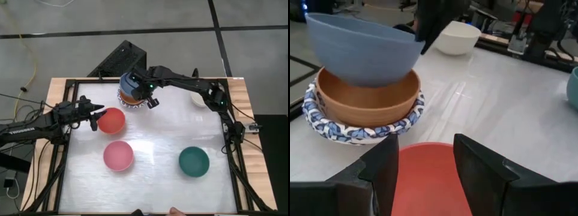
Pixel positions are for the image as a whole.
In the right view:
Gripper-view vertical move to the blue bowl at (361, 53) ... Up.
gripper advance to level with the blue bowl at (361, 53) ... 0.124 m.
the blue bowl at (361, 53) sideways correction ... 0.062 m left.
